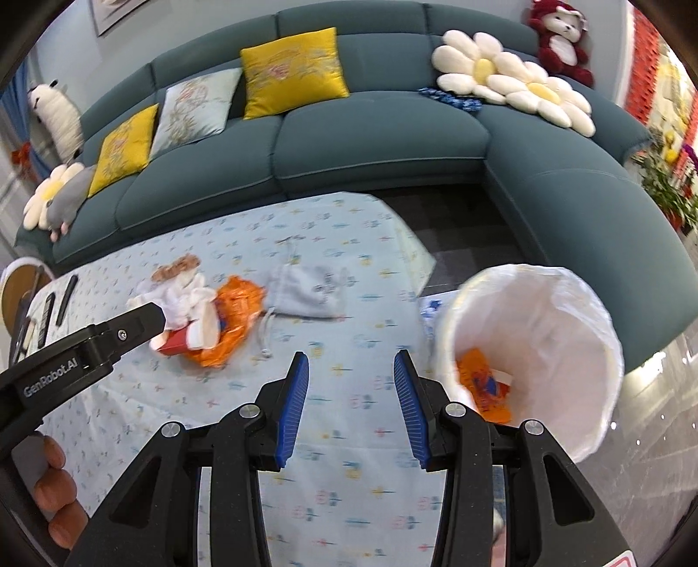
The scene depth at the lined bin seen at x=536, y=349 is 350 mm.
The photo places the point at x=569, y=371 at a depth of 282 mm.
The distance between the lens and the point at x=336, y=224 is 405 mm.
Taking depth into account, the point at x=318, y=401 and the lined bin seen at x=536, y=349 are 341 mm apart.
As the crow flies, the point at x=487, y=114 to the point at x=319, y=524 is 1174 mm.
